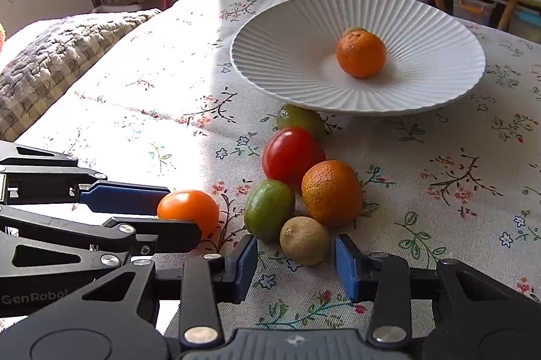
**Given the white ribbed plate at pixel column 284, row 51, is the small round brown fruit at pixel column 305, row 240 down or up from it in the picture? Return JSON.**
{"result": "down"}

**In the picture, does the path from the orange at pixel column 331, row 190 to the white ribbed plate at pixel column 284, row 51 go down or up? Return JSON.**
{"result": "up"}

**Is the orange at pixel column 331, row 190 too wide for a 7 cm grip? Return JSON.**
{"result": false}

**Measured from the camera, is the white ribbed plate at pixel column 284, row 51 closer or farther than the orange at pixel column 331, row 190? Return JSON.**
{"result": "farther"}

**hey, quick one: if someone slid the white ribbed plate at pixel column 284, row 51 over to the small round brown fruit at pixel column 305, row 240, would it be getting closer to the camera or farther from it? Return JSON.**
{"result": "closer"}

